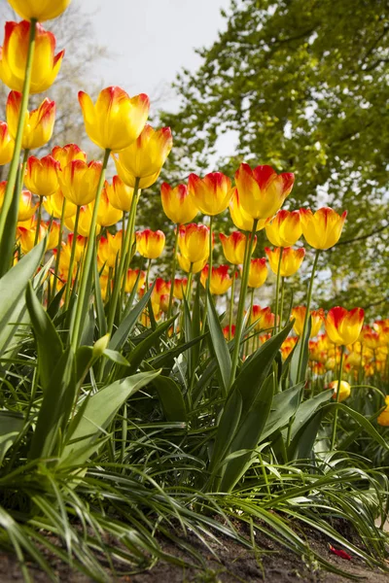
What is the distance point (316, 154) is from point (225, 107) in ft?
6.65

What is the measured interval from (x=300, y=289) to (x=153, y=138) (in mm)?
7785

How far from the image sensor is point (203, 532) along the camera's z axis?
50.8 inches

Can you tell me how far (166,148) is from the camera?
145 centimetres

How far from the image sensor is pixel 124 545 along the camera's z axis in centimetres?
109

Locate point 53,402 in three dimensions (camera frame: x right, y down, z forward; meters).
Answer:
(-0.26, 0.21, 1.06)

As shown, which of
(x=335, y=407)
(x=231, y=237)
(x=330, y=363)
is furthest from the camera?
(x=330, y=363)

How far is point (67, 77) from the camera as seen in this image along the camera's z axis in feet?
48.9

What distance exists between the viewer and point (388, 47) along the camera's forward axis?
8594 millimetres

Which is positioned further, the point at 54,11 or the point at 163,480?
the point at 163,480

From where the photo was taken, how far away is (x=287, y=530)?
4.47 ft

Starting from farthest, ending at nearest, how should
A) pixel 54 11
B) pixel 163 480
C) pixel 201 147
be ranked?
pixel 201 147 > pixel 163 480 > pixel 54 11

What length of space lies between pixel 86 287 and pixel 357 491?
1.08 metres

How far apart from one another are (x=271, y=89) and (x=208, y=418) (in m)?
7.79

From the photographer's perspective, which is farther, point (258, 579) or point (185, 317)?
point (185, 317)

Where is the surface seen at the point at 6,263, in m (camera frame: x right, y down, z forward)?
(-0.43, -0.06, 1.31)

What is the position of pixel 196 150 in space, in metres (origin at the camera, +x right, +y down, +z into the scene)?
(0.04, -2.12, 8.53)

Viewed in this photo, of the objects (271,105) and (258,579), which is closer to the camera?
(258,579)

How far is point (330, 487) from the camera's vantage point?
1.66 meters

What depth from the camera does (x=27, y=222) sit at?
2.35 m

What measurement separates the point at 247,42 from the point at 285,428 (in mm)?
8260

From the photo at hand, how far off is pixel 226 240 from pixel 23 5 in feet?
4.08

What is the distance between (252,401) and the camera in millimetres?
1473
